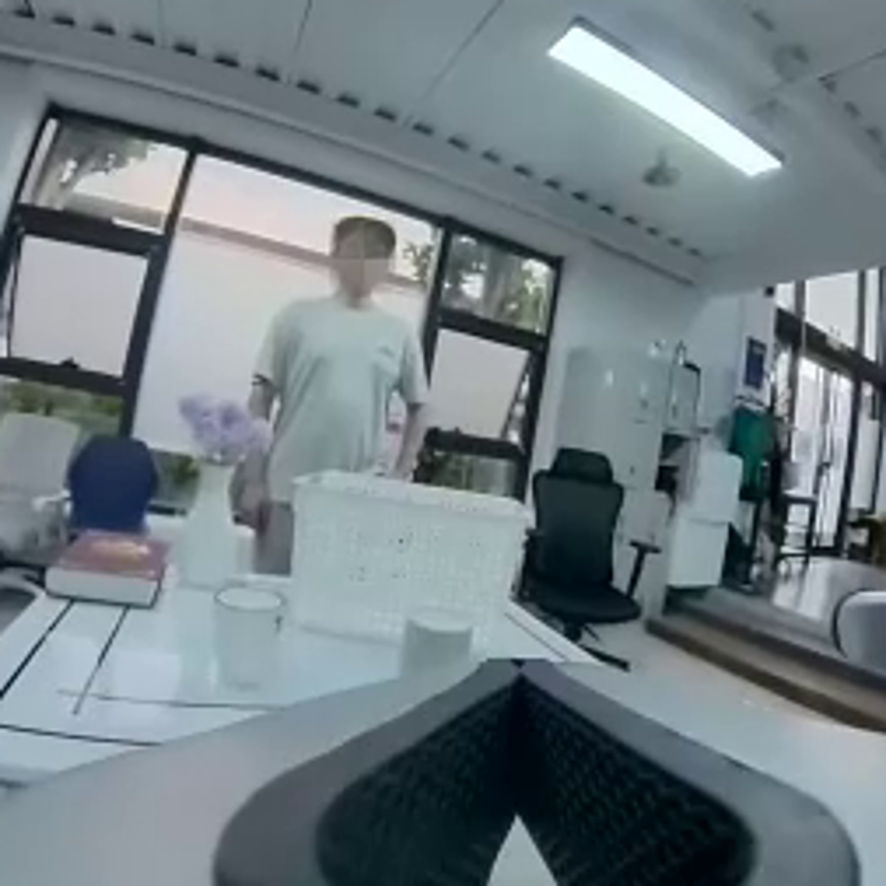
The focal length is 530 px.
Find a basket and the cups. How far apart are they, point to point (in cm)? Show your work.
Basket: pixel (407, 548), depth ≈ 71.5 cm
Cups: pixel (250, 625), depth ≈ 50.9 cm
Difference across the image ≈ 14.0 cm
Depth difference = 71.5 − 50.9 = 20.6 cm
Total distance = √(difference across the image² + depth difference²) = √(14.0² + 20.6²) = 24.9 cm
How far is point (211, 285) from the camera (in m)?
2.803
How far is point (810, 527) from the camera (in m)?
5.289
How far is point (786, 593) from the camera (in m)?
3.964
